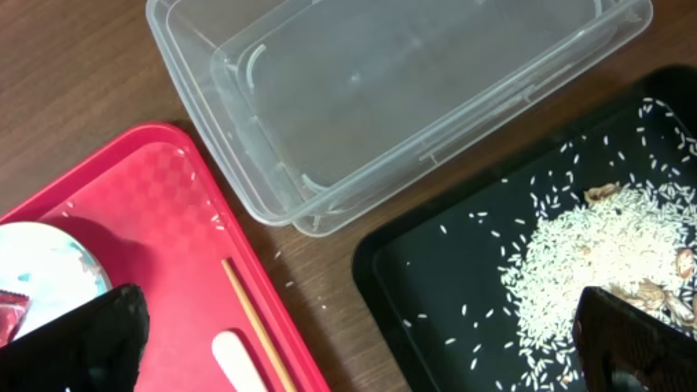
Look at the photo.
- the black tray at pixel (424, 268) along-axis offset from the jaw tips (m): 0.188
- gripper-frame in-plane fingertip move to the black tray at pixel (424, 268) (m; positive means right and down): [0.046, 0.148]
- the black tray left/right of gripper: right
